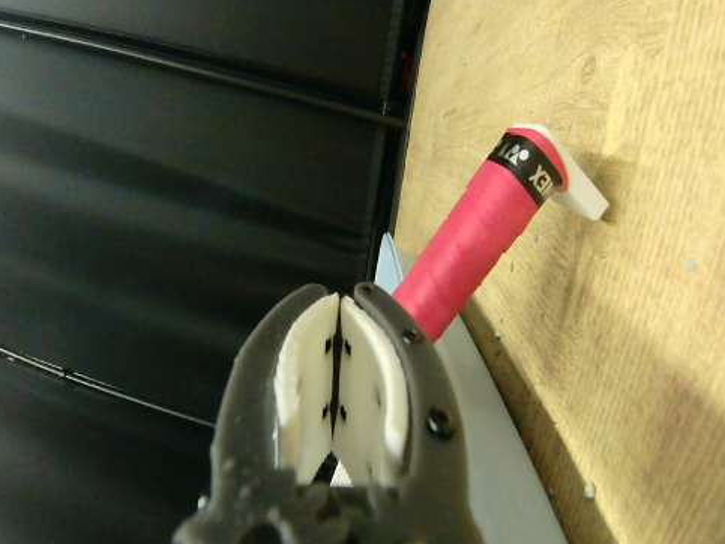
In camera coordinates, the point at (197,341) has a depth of 76.9 cm.
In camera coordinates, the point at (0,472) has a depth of 72.4 cm.
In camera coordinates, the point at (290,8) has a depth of 67.5 cm.
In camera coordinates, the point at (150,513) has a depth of 72.0 cm.
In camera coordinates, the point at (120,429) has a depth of 78.6 cm.
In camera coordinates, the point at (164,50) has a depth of 67.1 cm.
